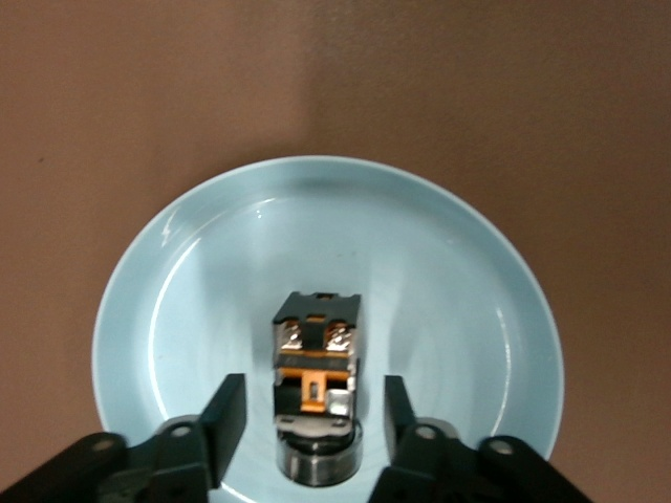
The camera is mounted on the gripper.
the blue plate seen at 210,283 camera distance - 16.8 centimetres
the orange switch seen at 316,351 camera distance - 13.5 centimetres
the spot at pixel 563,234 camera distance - 15.9 centimetres
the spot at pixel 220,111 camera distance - 15.9 centimetres
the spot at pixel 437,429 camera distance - 11.6 centimetres
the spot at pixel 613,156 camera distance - 15.2 centimetres
